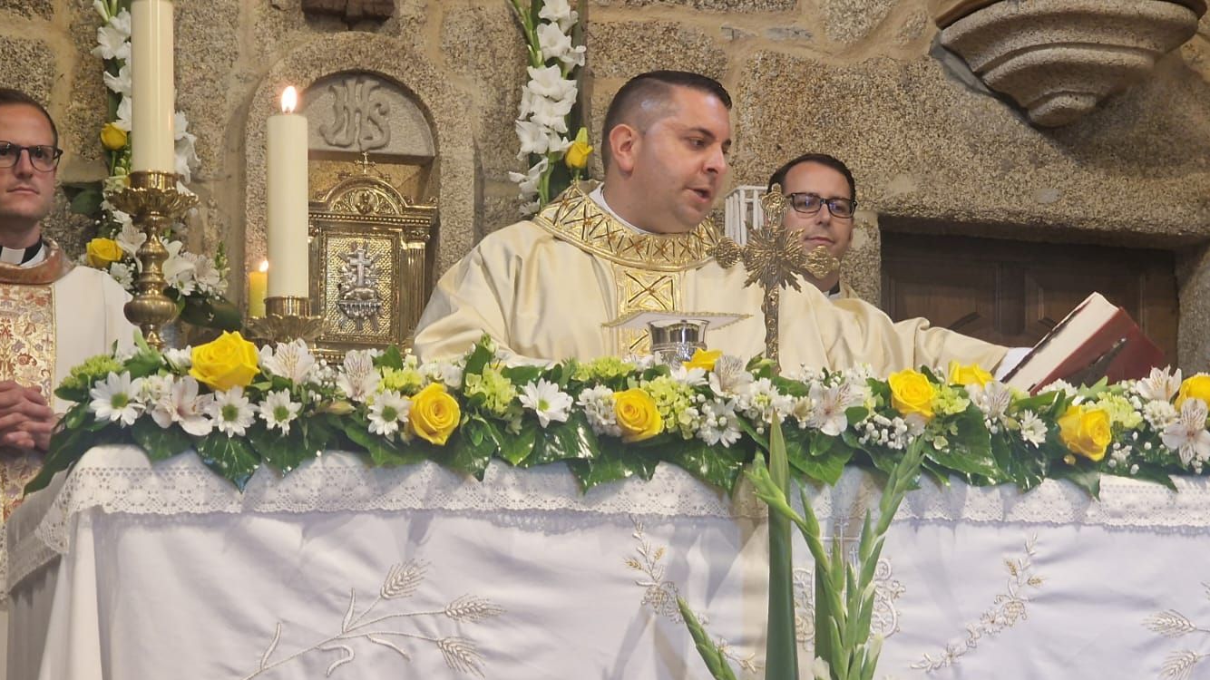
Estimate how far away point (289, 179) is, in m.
2.824
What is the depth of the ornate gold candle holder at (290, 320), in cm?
272.9
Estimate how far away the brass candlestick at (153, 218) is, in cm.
278.5
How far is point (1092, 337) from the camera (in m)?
2.953
